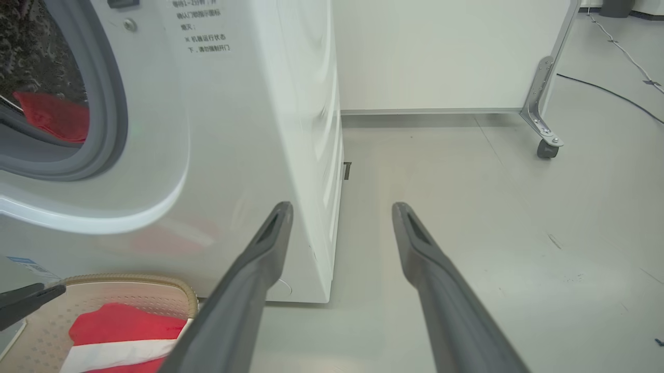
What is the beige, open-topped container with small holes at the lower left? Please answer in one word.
Basket
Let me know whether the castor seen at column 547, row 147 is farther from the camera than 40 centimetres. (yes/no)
Yes
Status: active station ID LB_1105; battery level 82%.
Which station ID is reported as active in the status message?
Station ID LB_1105
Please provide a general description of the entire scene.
A gripper with two dark grey fingers is positioned above a pale, smooth floor. To the left stands a white front-loading laundry machine with red fabric inside, and a basket holding red and white fabric sits below it. A white panel on a wheeled stand is visible in the background, with cables lying on the floor to the right.
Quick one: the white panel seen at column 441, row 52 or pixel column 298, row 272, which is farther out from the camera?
The white panel seen at column 441, row 52, by depth.
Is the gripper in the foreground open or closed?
The gripper is open.
